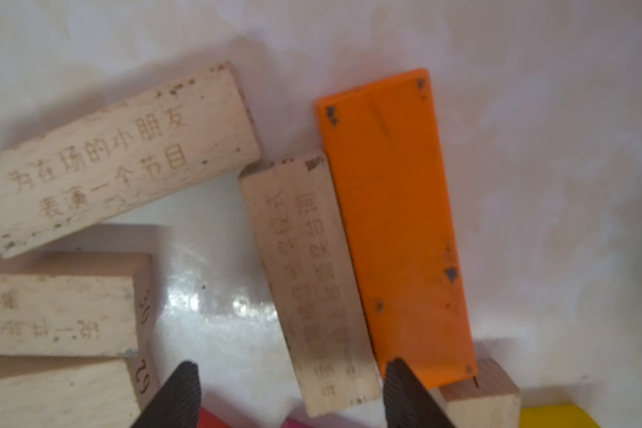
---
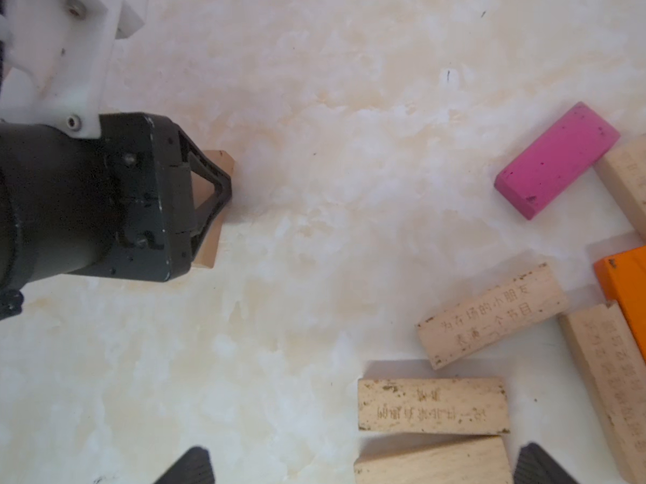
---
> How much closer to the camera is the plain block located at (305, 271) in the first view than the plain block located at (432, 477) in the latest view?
8.1 centimeters
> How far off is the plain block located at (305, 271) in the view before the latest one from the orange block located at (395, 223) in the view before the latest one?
About 2.8 centimeters
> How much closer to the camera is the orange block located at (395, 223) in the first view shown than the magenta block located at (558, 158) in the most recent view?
10.5 centimeters
